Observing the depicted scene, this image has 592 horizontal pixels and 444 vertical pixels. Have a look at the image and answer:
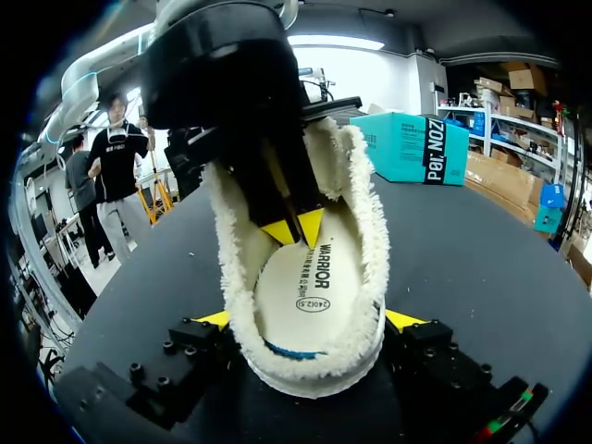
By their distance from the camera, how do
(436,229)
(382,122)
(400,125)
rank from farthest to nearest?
(382,122) → (400,125) → (436,229)

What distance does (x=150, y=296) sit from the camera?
5.10 inches

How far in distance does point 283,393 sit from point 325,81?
2.110m

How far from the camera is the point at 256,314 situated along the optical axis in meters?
0.081

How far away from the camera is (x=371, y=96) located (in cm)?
249.5

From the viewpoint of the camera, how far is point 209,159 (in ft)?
0.328

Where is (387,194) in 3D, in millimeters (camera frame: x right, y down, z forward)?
(132, -69, 302)

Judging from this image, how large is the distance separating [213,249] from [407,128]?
0.381 metres

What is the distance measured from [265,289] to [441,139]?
1.422ft

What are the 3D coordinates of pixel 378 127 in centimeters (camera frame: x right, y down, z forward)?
(15.5, -23.8, 35.8)

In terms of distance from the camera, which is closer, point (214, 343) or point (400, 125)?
point (214, 343)

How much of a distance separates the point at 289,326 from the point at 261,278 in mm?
39

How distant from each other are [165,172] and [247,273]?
3261 millimetres

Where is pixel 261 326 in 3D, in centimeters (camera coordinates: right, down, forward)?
(-2.0, 3.9, 7.5)

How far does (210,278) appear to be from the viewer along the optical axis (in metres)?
0.152

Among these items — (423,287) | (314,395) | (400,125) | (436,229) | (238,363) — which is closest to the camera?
(314,395)

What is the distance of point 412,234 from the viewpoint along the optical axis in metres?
0.193

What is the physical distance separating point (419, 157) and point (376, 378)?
1.292 feet

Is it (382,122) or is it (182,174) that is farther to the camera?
(182,174)

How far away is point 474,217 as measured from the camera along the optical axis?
222 mm

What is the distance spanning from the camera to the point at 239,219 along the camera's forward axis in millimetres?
109

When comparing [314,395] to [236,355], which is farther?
[236,355]

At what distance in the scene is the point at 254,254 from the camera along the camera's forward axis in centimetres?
11.3
